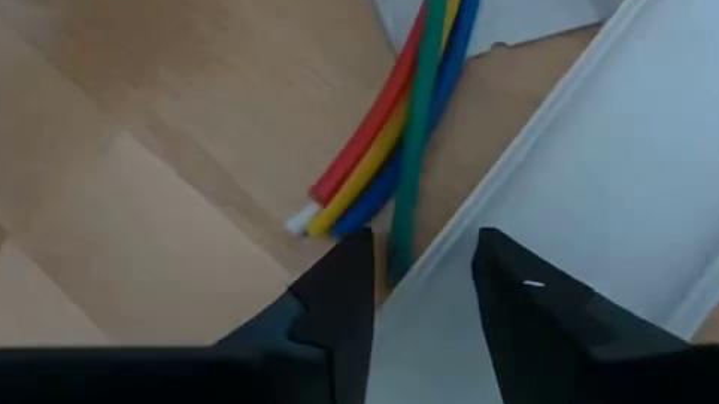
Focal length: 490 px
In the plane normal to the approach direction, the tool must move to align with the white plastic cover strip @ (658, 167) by 46 mm to the right and 22 mm up.
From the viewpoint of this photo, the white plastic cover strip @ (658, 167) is 96 mm away.
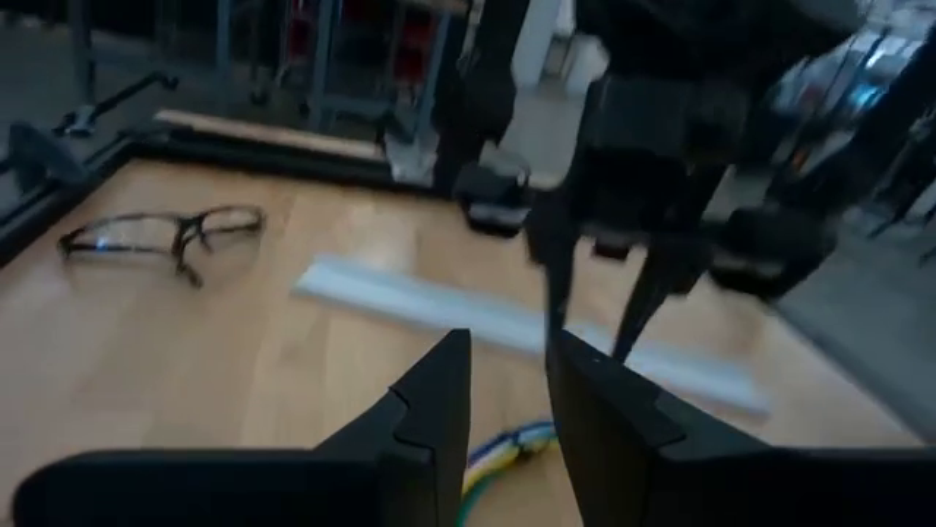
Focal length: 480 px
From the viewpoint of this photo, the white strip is 398 mm away.
